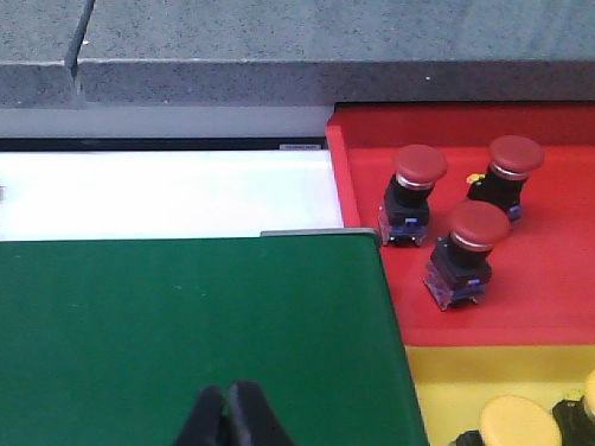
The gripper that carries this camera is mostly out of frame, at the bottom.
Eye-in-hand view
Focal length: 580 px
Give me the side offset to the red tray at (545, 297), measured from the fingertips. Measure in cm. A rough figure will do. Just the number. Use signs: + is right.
+23

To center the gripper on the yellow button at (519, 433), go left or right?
right

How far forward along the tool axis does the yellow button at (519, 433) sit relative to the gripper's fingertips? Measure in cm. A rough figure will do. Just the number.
14

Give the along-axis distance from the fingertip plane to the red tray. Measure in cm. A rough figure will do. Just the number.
30

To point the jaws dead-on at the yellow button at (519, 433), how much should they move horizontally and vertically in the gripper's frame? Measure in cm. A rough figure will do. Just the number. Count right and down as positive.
(+14, +10)

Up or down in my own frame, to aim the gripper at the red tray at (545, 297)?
down

